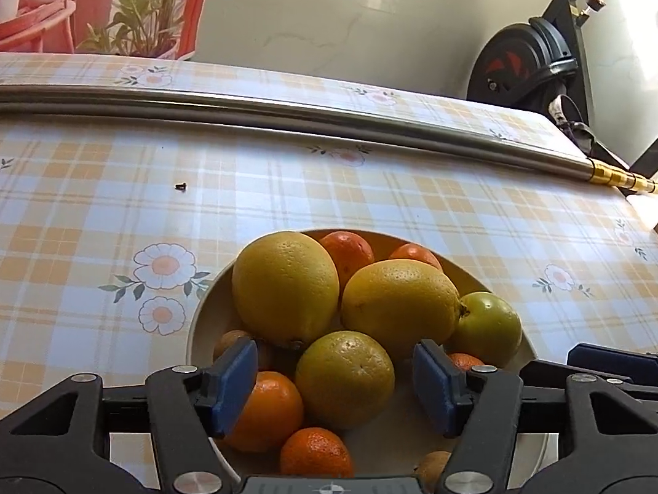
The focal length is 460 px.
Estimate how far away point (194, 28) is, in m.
1.186
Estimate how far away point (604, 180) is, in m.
0.527
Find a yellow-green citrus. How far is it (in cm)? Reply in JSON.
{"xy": [344, 379], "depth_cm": 19.0}
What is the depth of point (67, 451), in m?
0.061
